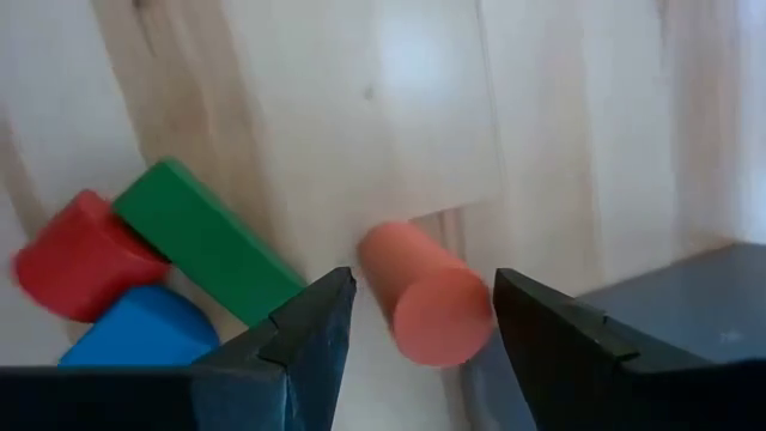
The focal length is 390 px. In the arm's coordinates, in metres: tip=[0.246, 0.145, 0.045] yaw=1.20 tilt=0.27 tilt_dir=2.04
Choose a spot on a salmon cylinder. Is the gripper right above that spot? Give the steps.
Salmon cylinder: at (425, 292)
Where the gripper would land: (425, 283)
Gap right in the image ~ -0.001 m
Gap up in the image ~ 0.000 m
Image right, in the arm's axes = (cos(yaw), sin(yaw)) = (cos(1.20), sin(1.20)) = (0.362, 0.932)
Image up, in the arm's axes = (-sin(yaw), cos(yaw)) = (-0.932, 0.362)
Move = gap right * image right + gap up * image up = -0.001 * (0.362, 0.932) + 0.000 * (-0.932, 0.362) = (0.000, -0.001) m
New position = tip + move = (0.246, 0.145) + (0.000, -0.001) = (0.246, 0.144) m
Distance to move = sqrt(0.000**2 + (-0.001)**2) = 0.001 m
Lined up (within 0.02 m)? 0.001 < 0.02, so yes
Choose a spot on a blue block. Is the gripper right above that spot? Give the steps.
Blue block: at (132, 329)
Where the gripper would land: (425, 283)
Gap right in the image ~ -0.088 m
Gap up in the image ~ -0.018 m
Image right, in the arm's axes = (cos(yaw), sin(yaw)) = (cos(1.20), sin(1.20)) = (0.362, 0.932)
Image up, in the arm's axes = (-sin(yaw), cos(yaw)) = (-0.932, 0.362)
Move = gap right * image right + gap up * image up = -0.088 * (0.362, 0.932) + (-0.018) * (-0.932, 0.362) = (-0.015, -0.089) m
New position = tip + move = (0.246, 0.145) + (-0.015, -0.089) = (0.231, 0.056) m
Distance to move = sqrt((-0.015)**2 + (-0.089)**2) = 0.090 m
Lined up (within 0.02 m)? 0.090 >= 0.02, so no
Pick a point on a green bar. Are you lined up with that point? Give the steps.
Green bar: at (204, 246)
Where the gripper would land: (425, 283)
Gap right in the image ~ -0.068 m
Gap up in the image ~ 0.006 m
Image right, in the arm's axes = (cos(yaw), sin(yaw)) = (cos(1.20), sin(1.20)) = (0.362, 0.932)
Image up, in the arm's axes = (-sin(yaw), cos(yaw)) = (-0.932, 0.362)
Move = gap right * image right + gap up * image up = -0.068 * (0.362, 0.932) + 0.006 * (-0.932, 0.362) = (-0.030, -0.061) m
New position = tip + move = (0.246, 0.145) + (-0.030, -0.061) = (0.216, 0.084) m
Distance to move = sqrt((-0.030)**2 + (-0.061)**2) = 0.068 m
Lined up (within 0.02 m)? 0.068 >= 0.02, so no
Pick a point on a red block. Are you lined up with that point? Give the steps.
Red block: at (72, 258)
Where the gripper would land: (425, 283)
Gap right in the image ~ -0.104 m
Gap up in the image ~ 0.005 m
Image right, in the arm's axes = (cos(yaw), sin(yaw)) = (cos(1.20), sin(1.20)) = (0.362, 0.932)
Image up, in the arm's axes = (-sin(yaw), cos(yaw)) = (-0.932, 0.362)
Move = gap right * image right + gap up * image up = -0.104 * (0.362, 0.932) + 0.005 * (-0.932, 0.362) = (-0.042, -0.095) m
New position = tip + move = (0.246, 0.145) + (-0.042, -0.095) = (0.204, 0.050) m
Distance to move = sqrt((-0.042)**2 + (-0.095)**2) = 0.104 m
Lined up (within 0.02 m)? 0.104 >= 0.02, so no
